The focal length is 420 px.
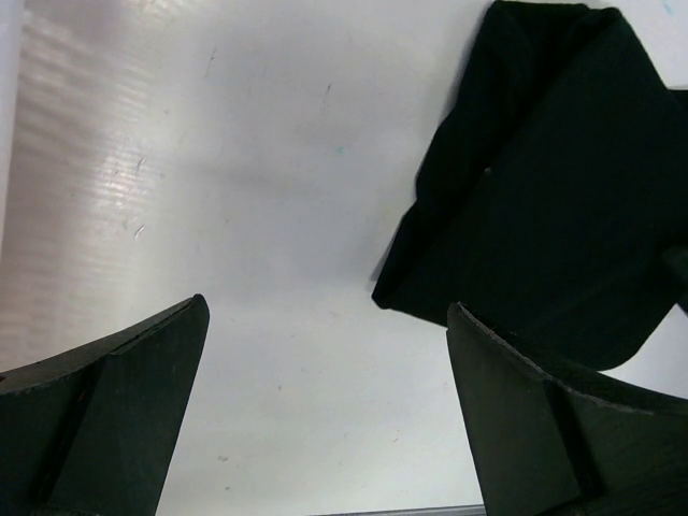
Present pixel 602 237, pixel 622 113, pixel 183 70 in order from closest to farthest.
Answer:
pixel 183 70
pixel 622 113
pixel 602 237

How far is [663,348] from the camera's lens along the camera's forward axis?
1.613 feet

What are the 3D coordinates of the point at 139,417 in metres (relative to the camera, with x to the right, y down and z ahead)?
(-0.049, 0.038, 0.101)

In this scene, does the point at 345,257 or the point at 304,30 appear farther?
the point at 345,257

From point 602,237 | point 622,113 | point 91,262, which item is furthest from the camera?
point 602,237

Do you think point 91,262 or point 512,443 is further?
point 91,262

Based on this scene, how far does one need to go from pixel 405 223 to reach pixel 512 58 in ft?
0.400

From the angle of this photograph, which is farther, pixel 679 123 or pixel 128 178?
pixel 679 123

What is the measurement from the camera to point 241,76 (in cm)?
22.4

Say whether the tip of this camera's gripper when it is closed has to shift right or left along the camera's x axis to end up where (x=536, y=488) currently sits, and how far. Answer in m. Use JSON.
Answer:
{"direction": "right", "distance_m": 0.044}

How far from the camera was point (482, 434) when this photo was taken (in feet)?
0.368

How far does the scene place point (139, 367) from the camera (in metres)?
0.100

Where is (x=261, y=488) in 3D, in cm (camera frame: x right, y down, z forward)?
(-7.4, 21.0, 38.6)

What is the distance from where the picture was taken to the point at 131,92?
212mm

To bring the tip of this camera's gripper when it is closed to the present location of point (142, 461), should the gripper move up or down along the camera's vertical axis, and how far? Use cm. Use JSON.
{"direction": "down", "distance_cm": 3.2}

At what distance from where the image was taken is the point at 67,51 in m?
0.197

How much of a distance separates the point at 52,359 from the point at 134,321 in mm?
195

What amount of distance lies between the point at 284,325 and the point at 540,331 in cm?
22.8

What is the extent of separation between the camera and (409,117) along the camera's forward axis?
26.4 cm

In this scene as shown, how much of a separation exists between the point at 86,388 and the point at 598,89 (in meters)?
0.331

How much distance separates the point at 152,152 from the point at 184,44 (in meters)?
0.058

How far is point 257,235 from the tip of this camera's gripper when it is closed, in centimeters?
13.4

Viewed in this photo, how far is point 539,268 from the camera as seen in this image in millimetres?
340

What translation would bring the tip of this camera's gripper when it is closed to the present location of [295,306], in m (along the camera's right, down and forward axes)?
(-0.028, 0.015, 0.153)

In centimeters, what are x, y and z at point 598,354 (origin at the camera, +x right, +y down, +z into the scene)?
(24.4, 8.9, 39.7)

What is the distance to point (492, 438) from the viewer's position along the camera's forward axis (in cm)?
10.4

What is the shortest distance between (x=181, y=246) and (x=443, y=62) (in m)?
0.195
